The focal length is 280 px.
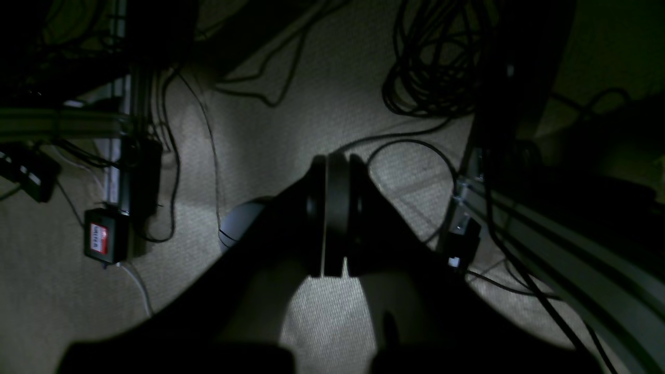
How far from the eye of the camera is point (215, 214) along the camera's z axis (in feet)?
2.26

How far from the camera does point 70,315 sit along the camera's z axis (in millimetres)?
838

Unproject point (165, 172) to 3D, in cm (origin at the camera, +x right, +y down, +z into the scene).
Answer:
(-42.5, -4.4, 69.3)

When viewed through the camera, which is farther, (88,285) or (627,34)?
(88,285)

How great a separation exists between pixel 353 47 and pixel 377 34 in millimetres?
50

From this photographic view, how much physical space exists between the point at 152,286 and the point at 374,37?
0.84 meters

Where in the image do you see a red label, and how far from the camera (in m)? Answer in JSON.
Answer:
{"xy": [101, 239], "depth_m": 0.669}

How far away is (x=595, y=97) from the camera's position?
1.575 feet

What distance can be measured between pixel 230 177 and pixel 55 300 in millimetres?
729

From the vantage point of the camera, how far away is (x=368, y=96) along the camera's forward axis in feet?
1.84

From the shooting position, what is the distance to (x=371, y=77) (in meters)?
0.55

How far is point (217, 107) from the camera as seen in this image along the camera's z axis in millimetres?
637

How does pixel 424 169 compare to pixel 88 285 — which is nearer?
pixel 424 169

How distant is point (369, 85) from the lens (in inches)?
21.86

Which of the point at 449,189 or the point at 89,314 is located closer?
the point at 449,189

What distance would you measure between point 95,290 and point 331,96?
857 millimetres

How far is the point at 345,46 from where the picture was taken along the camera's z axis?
551mm

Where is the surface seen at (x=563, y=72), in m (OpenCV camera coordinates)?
(0.392, -0.203, 0.484)
